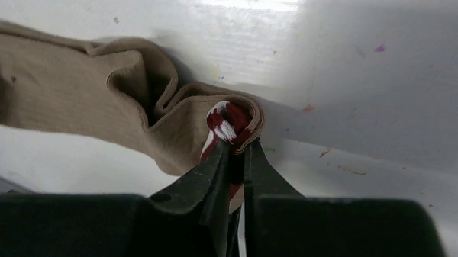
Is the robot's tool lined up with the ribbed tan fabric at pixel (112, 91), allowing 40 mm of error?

No

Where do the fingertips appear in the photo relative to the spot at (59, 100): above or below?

Below

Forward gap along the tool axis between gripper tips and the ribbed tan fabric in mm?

Around 22 mm

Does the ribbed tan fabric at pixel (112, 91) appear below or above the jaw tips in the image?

Above

